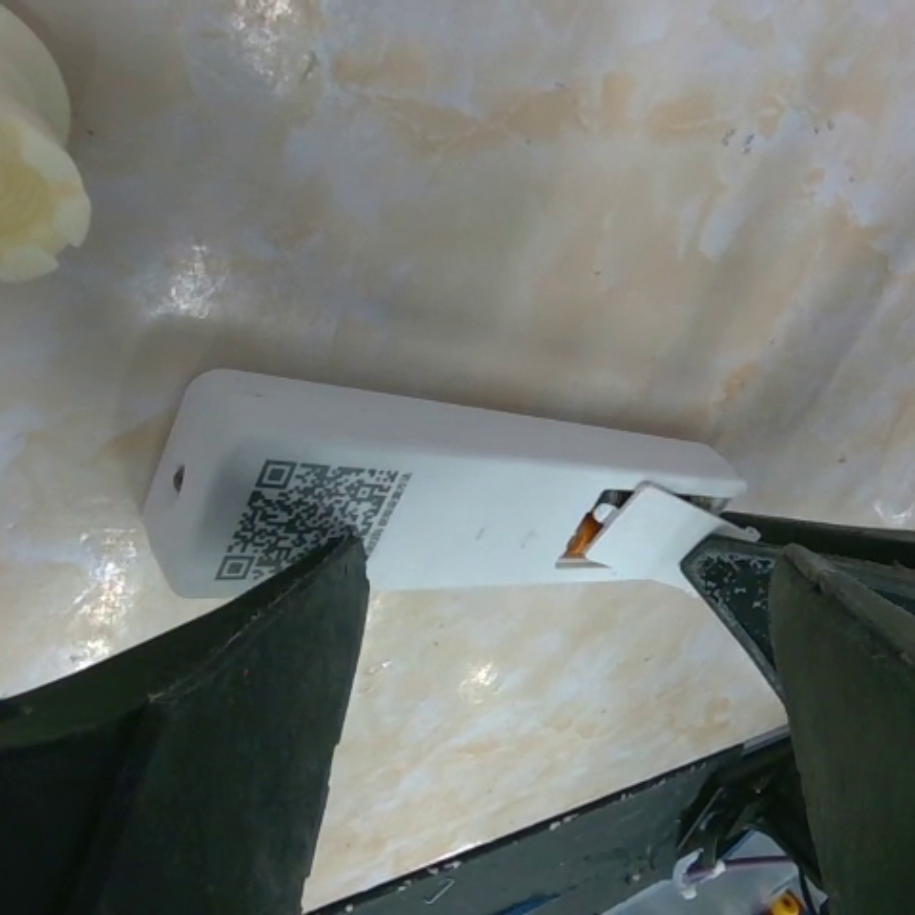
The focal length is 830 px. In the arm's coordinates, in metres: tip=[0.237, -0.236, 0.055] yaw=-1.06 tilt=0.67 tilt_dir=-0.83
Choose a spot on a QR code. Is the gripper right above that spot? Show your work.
QR code: pixel (317, 504)
Where the gripper would land: (487, 494)
Error right in the image ~ -0.032 m
Error up in the image ~ 0.015 m
Image right, in the arm's axes = (cos(yaw), sin(yaw)) = (cos(-1.06), sin(-1.06)) = (0.489, -0.872)
Image up, in the arm's axes = (-sin(yaw), cos(yaw)) = (0.872, 0.489)
Move = error right * image right + error up * image up = -0.032 * (0.489, -0.872) + 0.015 * (0.872, 0.489) = (-0.003, 0.035) m
Goal = tip + move = (0.237, -0.236) + (-0.003, 0.035) = (0.234, -0.201) m
Distance to move = sqrt((-0.003)**2 + 0.035**2) = 0.035 m
Lined up (within 0.02 m)? 0.035 >= 0.02, so no
